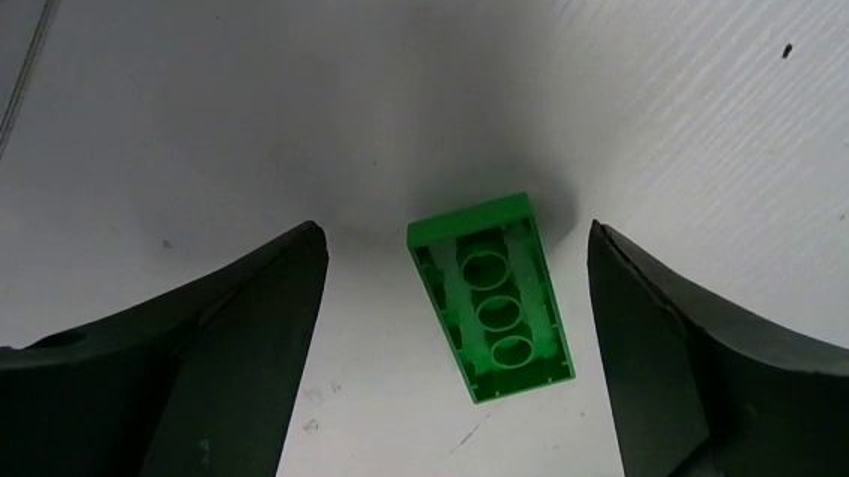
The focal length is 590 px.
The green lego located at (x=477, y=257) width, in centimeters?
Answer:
3.1 centimeters
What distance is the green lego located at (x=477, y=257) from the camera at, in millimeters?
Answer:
152 millimeters
